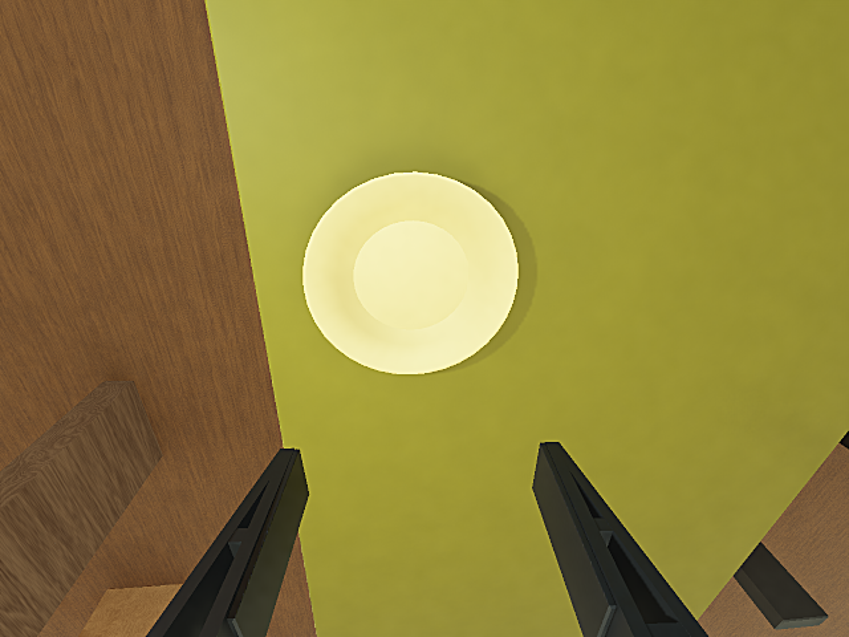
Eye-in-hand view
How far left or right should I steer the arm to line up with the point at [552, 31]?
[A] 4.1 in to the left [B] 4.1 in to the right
B

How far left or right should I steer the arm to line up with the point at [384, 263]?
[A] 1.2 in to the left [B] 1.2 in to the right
A

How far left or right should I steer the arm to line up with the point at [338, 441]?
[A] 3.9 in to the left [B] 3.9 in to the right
A

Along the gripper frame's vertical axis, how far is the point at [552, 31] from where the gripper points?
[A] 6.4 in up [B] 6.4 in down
A

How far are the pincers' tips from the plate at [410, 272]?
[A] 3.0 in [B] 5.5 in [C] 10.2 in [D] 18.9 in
C

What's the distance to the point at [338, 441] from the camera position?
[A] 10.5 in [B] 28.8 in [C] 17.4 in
C

